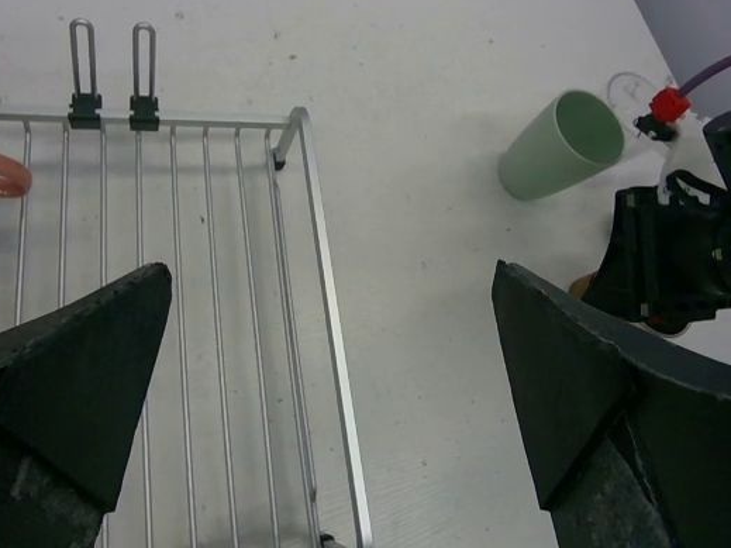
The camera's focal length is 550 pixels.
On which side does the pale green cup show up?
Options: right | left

right

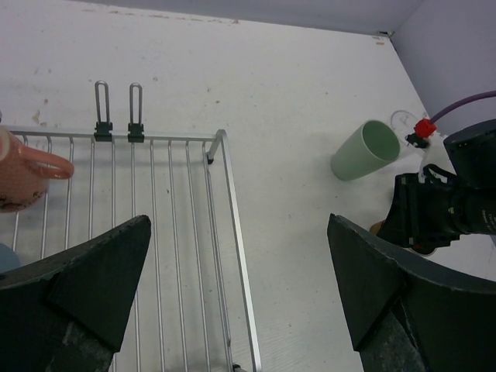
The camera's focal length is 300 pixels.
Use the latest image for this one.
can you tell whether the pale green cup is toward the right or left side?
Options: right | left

right

